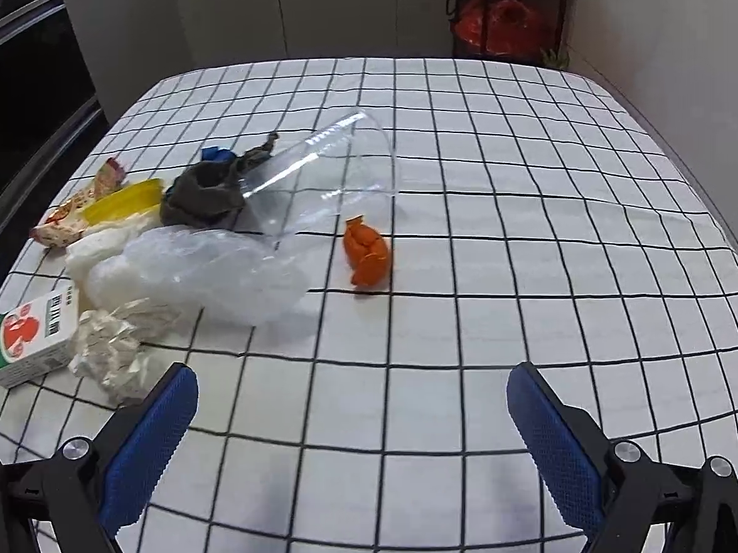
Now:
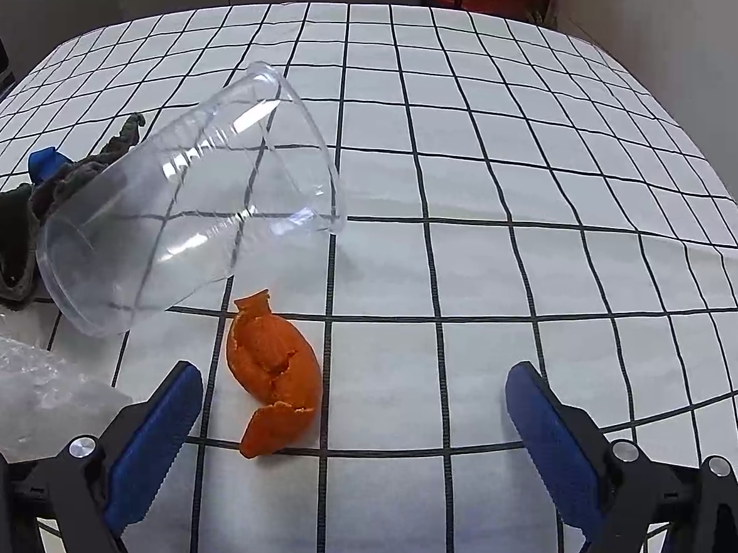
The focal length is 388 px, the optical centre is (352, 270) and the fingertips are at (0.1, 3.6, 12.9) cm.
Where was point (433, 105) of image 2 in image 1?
[453, 131]
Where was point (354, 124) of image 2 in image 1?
[403, 143]
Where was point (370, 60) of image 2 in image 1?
[411, 102]
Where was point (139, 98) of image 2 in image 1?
[253, 124]
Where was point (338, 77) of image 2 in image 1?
[391, 114]
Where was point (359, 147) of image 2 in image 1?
[407, 156]
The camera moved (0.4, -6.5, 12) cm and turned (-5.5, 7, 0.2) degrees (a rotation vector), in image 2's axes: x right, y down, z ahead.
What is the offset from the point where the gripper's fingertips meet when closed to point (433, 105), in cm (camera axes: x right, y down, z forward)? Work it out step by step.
In image 1: (453, 131)
Lens distortion: too large to triangulate
Estimated depth ≈ 21.8 cm
Right of the camera ≈ 5.0 cm
Down from the camera ≈ -10.1 cm
Offset = (right, down, depth) - fingertips = (5.0, -10.1, 21.8) - (0.1, 3.6, 12.9) = (4.9, -13.7, 8.9) cm
Between the fingers? no
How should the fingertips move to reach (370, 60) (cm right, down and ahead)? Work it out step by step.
In image 1: (411, 102)
Lens distortion: too large to triangulate
Estimated depth ≈ 24.9 cm
Right of the camera ≈ 1.3 cm
Down from the camera ≈ -15.1 cm
Offset = (right, down, depth) - fingertips = (1.3, -15.1, 24.9) - (0.1, 3.6, 12.9) = (1.2, -18.7, 12.0) cm
Between the fingers? no
